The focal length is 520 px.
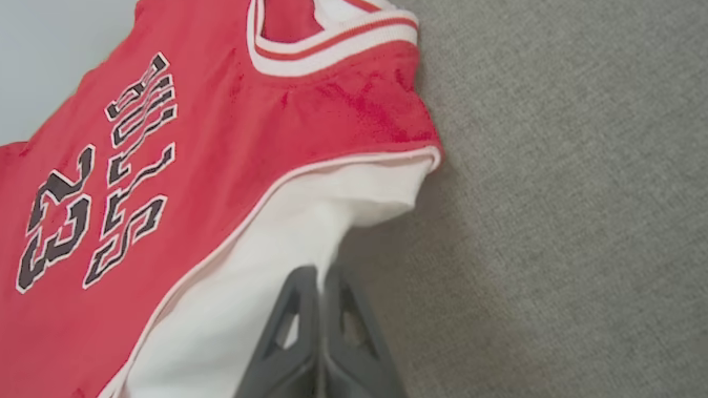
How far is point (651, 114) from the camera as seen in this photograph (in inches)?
6.29

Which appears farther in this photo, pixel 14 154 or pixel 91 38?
pixel 91 38

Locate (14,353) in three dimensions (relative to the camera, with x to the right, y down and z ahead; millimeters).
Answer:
(-212, 95, 301)

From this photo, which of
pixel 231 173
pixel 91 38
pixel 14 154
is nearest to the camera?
pixel 231 173

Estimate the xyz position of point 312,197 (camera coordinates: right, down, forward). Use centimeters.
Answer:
(-1.5, 0.0, 18.1)

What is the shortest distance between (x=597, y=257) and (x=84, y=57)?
2.183 feet

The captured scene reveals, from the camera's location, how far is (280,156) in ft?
0.75

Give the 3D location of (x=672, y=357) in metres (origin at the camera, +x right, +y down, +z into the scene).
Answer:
(0.085, 0.042, 0.134)

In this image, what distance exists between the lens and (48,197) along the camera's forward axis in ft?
1.19

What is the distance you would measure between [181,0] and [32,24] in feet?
1.17

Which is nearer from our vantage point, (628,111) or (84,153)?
(628,111)

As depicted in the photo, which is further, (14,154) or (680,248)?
(14,154)

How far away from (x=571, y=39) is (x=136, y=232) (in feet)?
0.72

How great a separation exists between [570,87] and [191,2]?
269mm

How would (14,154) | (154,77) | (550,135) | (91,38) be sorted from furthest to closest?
1. (91,38)
2. (14,154)
3. (154,77)
4. (550,135)

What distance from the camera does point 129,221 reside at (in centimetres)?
27.7

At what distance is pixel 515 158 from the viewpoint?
0.582 ft

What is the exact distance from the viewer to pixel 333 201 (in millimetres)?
175

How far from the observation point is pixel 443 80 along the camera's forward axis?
8.13 inches

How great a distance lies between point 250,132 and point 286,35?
5.4 centimetres

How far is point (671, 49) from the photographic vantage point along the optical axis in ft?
0.54

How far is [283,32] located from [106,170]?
143 mm

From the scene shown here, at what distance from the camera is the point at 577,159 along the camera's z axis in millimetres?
166
